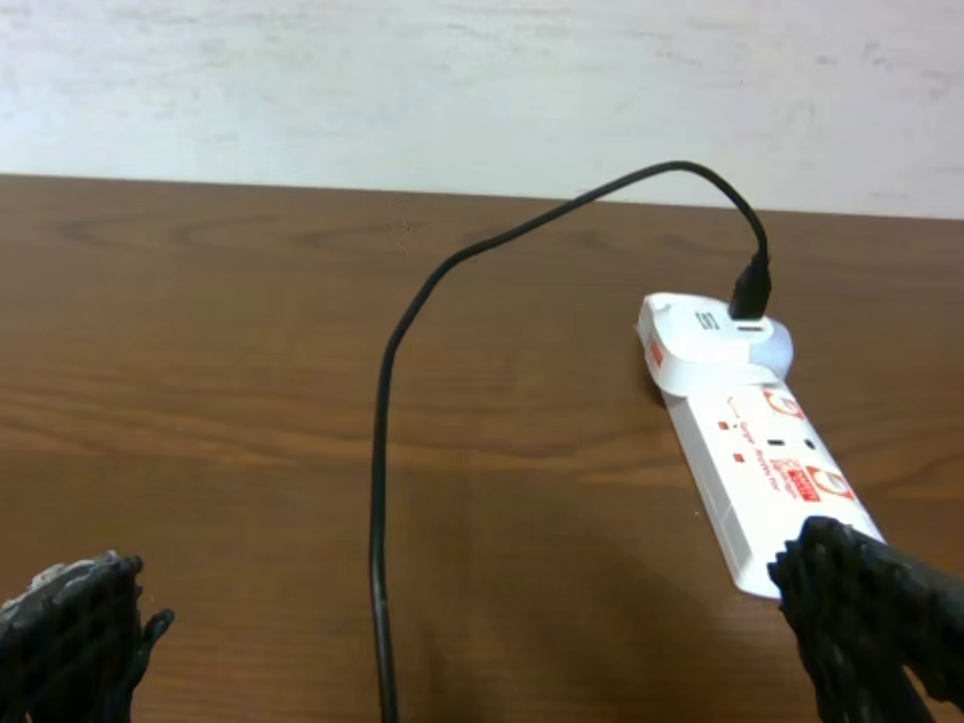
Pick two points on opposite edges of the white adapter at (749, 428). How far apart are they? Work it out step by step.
Physical size ~ 6.1 cm
Edge pixels: (688, 457), (800, 406)
Apparent size = sqrt((800 - 688)**2 + (457 - 406)**2) = 123 px
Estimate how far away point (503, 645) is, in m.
0.247
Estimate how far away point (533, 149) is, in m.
0.572
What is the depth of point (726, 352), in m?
0.325
